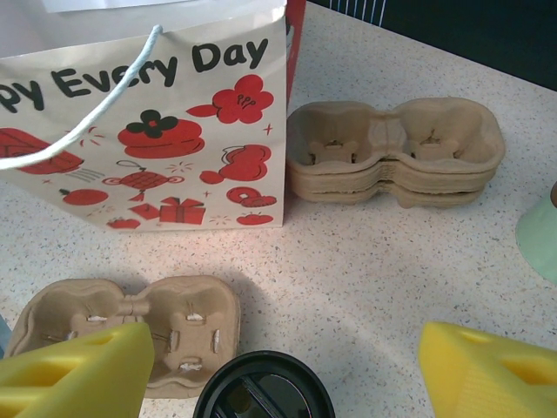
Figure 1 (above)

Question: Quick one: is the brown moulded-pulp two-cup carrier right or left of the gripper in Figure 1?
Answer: right

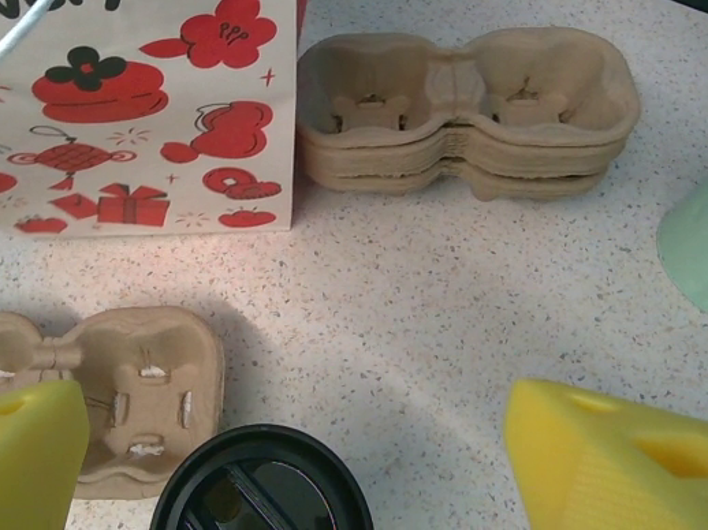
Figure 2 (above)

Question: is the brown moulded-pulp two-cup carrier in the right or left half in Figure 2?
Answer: right

